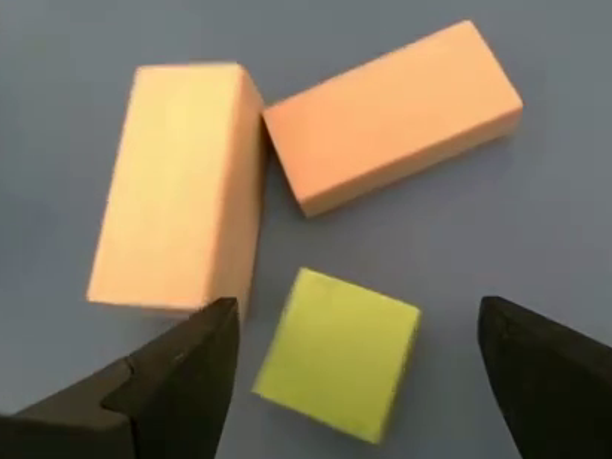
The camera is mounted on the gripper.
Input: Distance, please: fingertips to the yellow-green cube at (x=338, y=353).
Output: 1.5 centimeters
